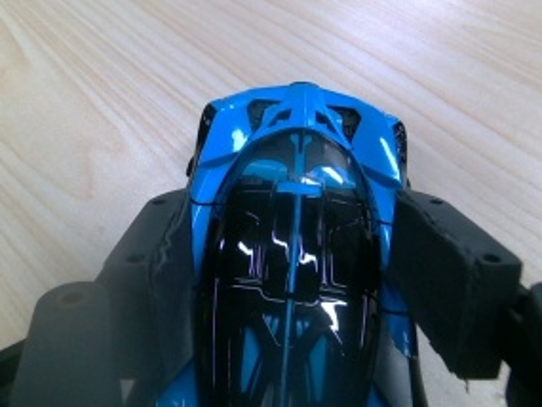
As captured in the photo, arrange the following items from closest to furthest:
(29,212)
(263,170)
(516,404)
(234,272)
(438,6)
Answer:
(516,404), (234,272), (263,170), (29,212), (438,6)

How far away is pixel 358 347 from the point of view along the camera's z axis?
8.0 cm

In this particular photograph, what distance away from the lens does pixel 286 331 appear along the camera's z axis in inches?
3.15

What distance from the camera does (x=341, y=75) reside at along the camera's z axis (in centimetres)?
18.2

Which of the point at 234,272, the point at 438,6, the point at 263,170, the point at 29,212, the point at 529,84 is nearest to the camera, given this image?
the point at 234,272

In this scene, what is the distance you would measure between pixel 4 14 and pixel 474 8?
9.45 inches

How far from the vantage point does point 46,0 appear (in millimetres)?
212

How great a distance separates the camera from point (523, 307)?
0.066 metres

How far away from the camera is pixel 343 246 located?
0.088 metres

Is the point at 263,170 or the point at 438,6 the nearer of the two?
the point at 263,170

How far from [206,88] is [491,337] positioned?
0.474 ft

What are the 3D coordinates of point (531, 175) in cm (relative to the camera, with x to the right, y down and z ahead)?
(9.5, -1.0, 15.4)

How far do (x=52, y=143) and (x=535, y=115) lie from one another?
195mm

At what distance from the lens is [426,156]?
158 mm

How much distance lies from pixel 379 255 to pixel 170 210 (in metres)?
0.047

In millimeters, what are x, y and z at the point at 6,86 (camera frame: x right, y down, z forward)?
(-117, -52, 177)

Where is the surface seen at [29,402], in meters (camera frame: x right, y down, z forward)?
(-0.026, 0.022, 0.044)

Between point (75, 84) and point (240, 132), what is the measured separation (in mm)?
100

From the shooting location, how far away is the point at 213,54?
189 millimetres

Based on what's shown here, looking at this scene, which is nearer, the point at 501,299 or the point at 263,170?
the point at 501,299

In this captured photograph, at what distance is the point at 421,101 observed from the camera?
17.4cm

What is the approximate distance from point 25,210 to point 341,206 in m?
0.113

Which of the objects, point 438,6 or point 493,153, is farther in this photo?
point 438,6
